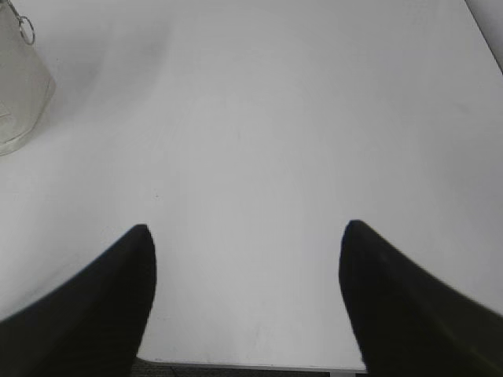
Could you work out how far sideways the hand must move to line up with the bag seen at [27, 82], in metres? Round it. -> left: 0.21 m
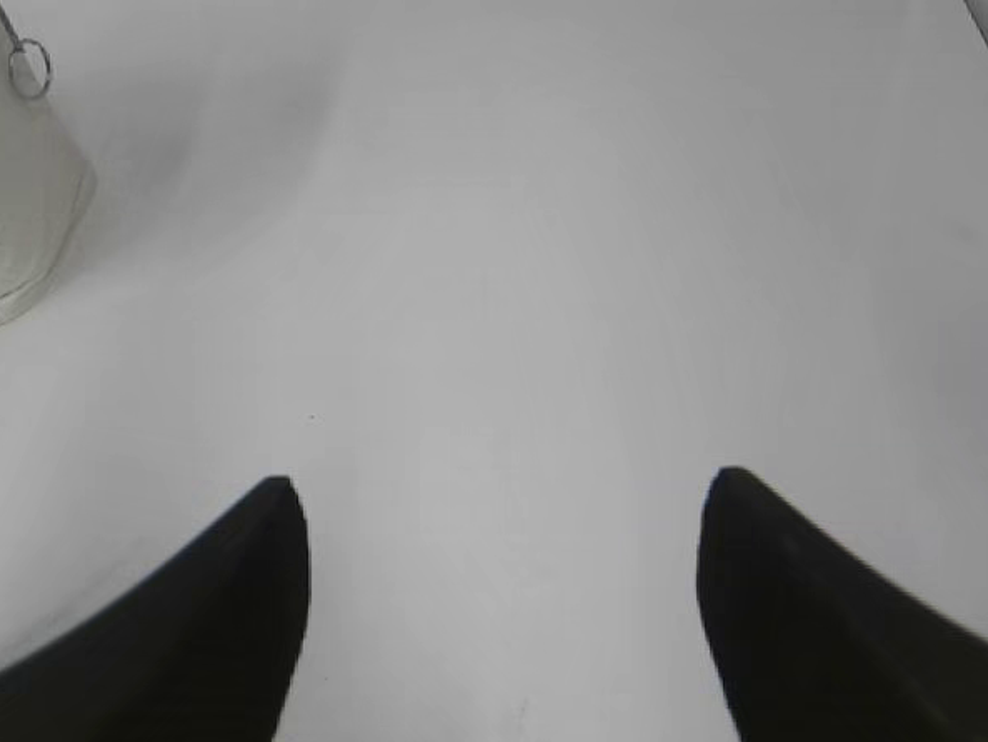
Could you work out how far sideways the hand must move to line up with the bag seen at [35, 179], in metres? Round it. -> left: 0.21 m
